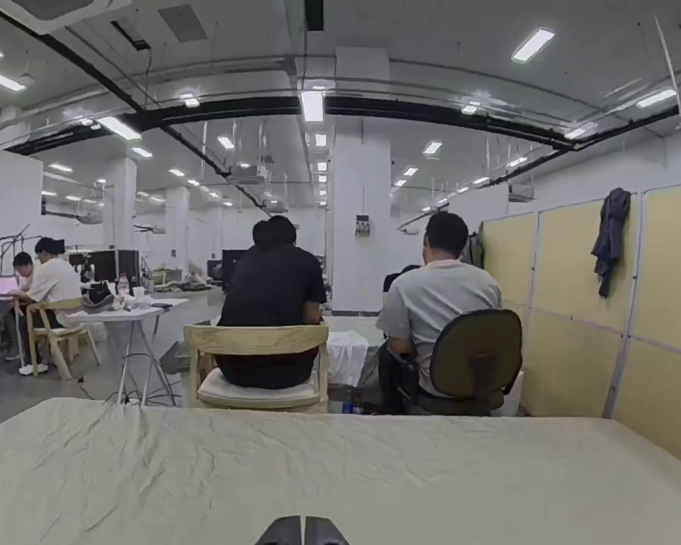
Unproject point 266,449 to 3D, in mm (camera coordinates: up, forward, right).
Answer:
(-406, 786, -171)

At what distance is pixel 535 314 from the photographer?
2.275m

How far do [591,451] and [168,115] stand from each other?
702.1 cm

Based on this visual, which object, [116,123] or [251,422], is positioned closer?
[251,422]

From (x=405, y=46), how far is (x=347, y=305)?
16.666 feet

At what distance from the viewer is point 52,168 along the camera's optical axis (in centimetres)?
644.8

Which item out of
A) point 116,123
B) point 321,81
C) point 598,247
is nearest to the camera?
point 598,247

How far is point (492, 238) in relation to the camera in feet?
10.055

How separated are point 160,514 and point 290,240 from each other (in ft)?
4.172

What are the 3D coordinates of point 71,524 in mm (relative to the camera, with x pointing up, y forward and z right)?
(-406, 425, -465)

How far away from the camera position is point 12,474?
514 mm

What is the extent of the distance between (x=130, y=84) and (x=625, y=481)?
310.89 inches

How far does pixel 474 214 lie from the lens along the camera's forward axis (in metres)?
3.604

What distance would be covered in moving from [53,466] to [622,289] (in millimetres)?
2204

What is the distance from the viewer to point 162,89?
6.095 metres

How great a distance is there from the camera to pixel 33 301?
8.253ft

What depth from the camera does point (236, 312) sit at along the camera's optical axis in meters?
1.382

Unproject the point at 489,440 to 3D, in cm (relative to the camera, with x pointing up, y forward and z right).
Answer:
(-42.6, 88.0, 40.7)

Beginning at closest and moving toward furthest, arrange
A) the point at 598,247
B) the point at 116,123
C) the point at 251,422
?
1. the point at 251,422
2. the point at 598,247
3. the point at 116,123

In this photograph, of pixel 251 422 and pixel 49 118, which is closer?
pixel 251 422

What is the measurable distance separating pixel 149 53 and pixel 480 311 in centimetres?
759.6

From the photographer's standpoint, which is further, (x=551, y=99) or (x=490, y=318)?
(x=551, y=99)

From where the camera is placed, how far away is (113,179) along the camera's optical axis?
22.486 feet
